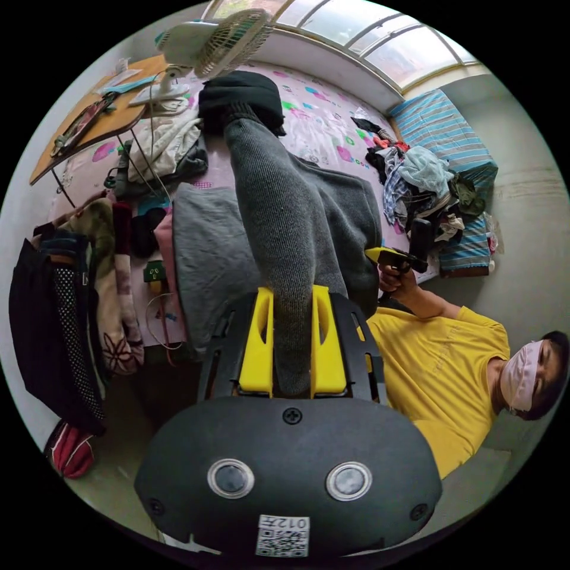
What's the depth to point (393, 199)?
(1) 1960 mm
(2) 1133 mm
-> (2)
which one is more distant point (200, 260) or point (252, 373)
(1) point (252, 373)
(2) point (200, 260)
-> (2)
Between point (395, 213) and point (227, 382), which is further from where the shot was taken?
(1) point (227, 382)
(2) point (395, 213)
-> (2)
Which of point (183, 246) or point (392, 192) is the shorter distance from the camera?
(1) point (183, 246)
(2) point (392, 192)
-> (1)
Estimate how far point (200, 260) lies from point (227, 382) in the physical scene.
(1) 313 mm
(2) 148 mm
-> (1)
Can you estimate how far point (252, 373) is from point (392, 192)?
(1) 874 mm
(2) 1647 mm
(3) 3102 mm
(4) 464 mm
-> (2)
